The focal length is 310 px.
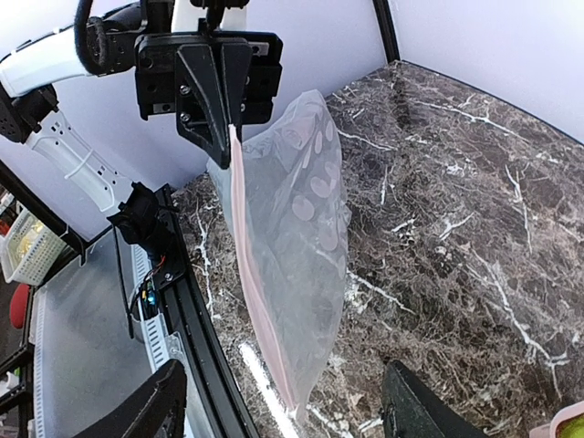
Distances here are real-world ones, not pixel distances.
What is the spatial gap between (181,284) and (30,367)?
0.49 m

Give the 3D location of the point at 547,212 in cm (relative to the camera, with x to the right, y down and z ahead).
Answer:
(39.0, -1.1, 34.7)

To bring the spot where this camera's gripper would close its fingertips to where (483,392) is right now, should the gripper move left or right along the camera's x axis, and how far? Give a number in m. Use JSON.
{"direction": "right", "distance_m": 0.219}

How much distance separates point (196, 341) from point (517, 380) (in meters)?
0.43

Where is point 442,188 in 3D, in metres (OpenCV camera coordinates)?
(0.249, -0.049, 0.448)

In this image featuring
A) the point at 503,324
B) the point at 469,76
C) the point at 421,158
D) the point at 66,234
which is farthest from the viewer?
the point at 66,234

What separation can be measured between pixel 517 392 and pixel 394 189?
0.35 m

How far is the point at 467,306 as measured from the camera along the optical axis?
0.33 m

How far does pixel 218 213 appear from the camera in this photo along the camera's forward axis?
599 mm

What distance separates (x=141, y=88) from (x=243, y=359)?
13.76 inches

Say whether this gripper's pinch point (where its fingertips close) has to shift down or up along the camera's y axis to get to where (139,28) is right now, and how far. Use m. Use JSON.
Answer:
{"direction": "up", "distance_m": 0.221}

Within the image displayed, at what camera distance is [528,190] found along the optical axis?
381 mm

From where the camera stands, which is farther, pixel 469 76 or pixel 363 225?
pixel 469 76

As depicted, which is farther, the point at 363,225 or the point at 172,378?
the point at 363,225

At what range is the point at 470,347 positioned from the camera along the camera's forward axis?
0.30 metres

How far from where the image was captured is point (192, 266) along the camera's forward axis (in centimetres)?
53.4

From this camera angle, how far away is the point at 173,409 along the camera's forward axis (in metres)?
0.08

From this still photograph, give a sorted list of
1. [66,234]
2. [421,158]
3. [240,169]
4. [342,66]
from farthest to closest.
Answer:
[342,66]
[66,234]
[421,158]
[240,169]

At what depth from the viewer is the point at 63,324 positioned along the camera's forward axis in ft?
1.86

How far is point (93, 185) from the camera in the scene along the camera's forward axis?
424 millimetres

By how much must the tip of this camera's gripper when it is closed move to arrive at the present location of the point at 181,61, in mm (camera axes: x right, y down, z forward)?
(-59, -142, 64)

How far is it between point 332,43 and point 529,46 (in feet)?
1.57

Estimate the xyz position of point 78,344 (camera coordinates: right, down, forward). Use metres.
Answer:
(-0.419, 0.256, 0.511)

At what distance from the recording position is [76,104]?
0.53 m

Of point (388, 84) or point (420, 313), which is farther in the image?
point (388, 84)

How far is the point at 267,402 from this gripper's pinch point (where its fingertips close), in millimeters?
306

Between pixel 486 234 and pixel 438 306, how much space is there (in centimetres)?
13.0
